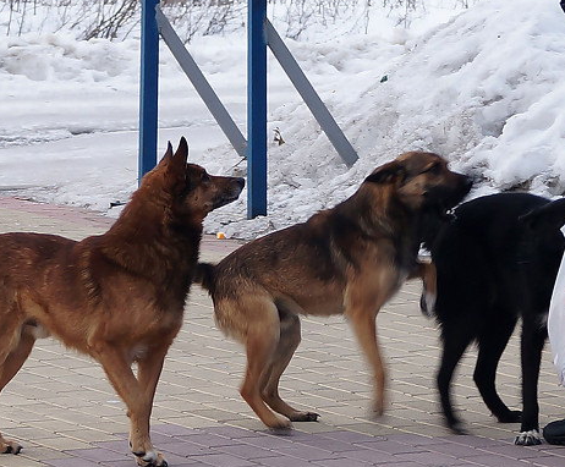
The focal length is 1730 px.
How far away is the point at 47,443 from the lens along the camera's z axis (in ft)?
21.2

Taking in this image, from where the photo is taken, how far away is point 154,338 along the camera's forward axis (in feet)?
20.0

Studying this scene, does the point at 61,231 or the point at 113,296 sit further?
the point at 61,231

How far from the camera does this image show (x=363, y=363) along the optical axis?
789 cm

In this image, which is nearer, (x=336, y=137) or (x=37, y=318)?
(x=37, y=318)

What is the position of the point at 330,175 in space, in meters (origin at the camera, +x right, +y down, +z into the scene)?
(0.34, -0.40, 12.03)

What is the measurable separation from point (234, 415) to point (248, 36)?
15.1ft

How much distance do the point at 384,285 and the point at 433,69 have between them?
6.07 meters

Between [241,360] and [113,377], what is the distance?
193 cm

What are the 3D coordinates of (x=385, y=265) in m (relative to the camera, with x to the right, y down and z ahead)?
(0.39, 0.12, 6.59)

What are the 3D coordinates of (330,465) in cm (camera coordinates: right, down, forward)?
(17, 82, 613)

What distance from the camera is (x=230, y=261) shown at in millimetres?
6680

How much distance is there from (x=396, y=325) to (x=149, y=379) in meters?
2.77

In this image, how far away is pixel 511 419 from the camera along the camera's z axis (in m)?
6.81

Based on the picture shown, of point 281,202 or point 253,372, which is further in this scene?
point 281,202

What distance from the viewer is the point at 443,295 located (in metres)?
6.58

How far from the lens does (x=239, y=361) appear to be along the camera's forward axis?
794 centimetres

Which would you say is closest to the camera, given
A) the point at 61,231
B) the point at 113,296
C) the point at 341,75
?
the point at 113,296

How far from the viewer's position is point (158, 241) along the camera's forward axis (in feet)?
20.1

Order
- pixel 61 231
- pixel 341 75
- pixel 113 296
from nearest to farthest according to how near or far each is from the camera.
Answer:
pixel 113 296 → pixel 61 231 → pixel 341 75

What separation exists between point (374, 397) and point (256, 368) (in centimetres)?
50

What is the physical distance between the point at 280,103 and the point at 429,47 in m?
4.44

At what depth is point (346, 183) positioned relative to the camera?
11.5 m
